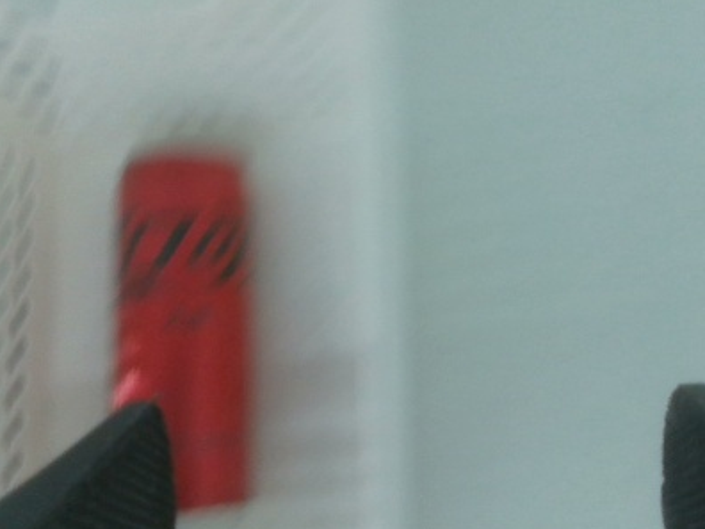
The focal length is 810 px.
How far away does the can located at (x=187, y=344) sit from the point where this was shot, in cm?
About 29 cm
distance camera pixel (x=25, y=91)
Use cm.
About 33 cm
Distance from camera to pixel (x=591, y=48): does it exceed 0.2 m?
Yes
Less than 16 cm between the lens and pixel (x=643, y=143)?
No
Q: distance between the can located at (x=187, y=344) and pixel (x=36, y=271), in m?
About 0.12 m
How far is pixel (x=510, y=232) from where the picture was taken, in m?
About 0.37 m
